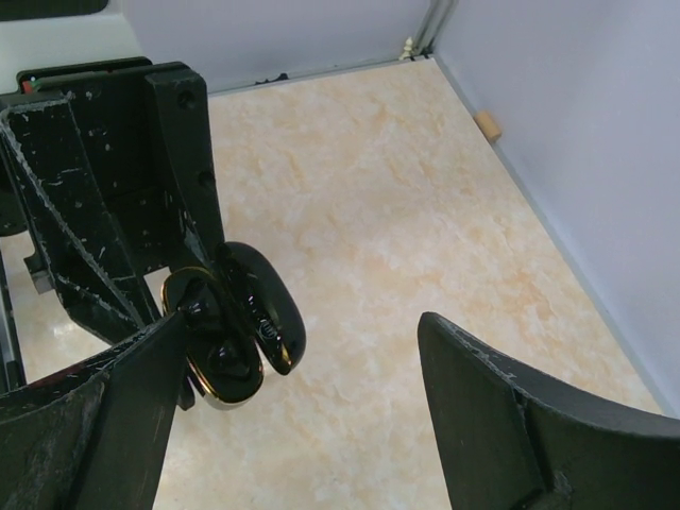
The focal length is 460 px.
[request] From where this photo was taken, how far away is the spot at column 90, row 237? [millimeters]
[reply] around 160 mm
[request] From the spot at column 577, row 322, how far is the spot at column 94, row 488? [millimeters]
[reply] around 680 mm
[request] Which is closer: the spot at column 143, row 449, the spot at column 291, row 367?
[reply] the spot at column 143, row 449
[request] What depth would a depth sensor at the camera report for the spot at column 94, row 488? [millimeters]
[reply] around 81 mm
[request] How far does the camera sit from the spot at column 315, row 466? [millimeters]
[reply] around 490 mm
